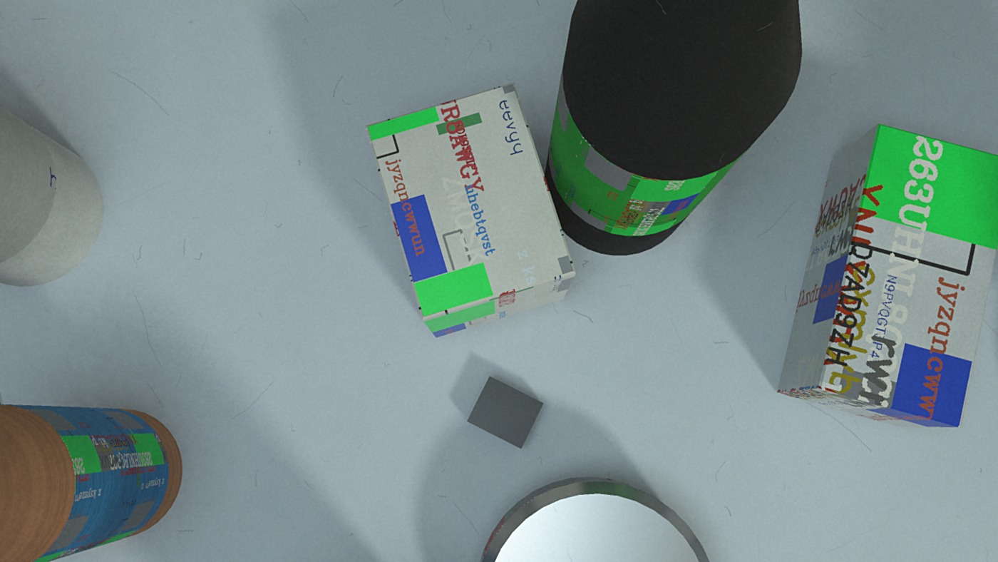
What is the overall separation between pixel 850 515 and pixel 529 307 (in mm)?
147

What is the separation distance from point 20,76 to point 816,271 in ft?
1.087

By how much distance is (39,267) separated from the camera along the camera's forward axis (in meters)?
0.346

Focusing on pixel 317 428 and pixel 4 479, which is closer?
pixel 4 479

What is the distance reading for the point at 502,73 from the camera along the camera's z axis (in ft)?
1.238

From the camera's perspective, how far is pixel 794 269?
36.4 cm

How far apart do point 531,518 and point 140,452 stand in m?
0.138

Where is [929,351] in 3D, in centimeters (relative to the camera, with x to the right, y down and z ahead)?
(14.7, 2.4, 31.0)

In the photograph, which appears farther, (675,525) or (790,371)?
(790,371)

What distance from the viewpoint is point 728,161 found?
9.70 inches

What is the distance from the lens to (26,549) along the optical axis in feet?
0.809

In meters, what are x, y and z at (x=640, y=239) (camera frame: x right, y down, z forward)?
(0.052, -0.015, 0.335)

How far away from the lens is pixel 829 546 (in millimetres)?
348

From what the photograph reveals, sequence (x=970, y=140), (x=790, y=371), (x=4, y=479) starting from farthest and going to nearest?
(x=970, y=140) → (x=790, y=371) → (x=4, y=479)

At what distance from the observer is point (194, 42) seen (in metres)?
0.380

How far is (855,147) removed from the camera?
343 millimetres

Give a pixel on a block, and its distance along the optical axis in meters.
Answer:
(505, 412), 0.346 meters
